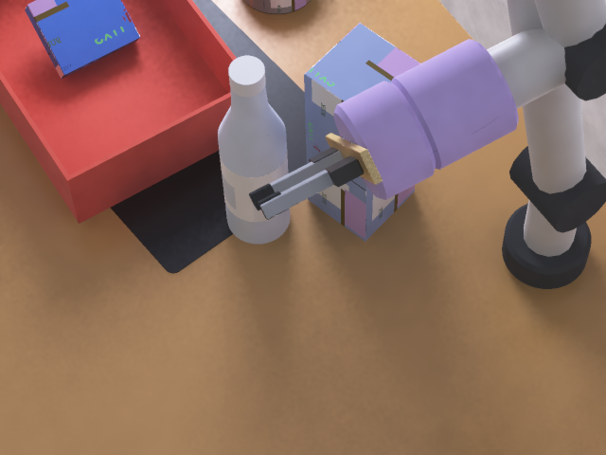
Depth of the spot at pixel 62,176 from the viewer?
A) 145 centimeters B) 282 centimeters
A
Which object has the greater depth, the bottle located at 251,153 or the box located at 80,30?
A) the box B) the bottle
A
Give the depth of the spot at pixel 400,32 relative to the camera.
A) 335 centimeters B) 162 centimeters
B
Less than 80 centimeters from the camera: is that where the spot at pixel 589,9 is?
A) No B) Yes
A
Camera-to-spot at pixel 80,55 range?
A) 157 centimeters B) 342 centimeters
A
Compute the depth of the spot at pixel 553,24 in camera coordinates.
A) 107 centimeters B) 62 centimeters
A
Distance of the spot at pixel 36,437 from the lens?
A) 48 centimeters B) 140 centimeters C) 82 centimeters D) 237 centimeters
B
